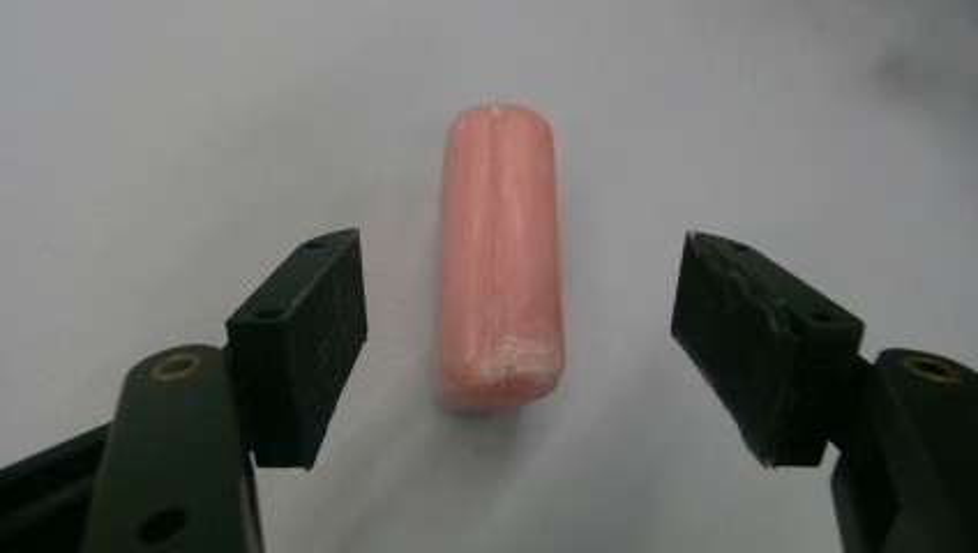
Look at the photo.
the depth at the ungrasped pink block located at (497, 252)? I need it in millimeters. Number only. 119
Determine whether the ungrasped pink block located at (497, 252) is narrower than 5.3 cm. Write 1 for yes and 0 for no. 1
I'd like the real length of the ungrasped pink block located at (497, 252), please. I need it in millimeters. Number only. 79
